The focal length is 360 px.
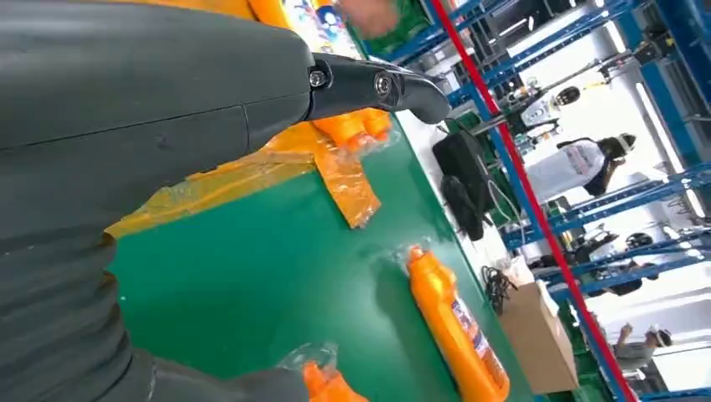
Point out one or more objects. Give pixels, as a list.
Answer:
- sheet [252,167]

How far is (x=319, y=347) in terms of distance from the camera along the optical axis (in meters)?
0.369

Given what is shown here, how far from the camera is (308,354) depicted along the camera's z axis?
34.8 centimetres
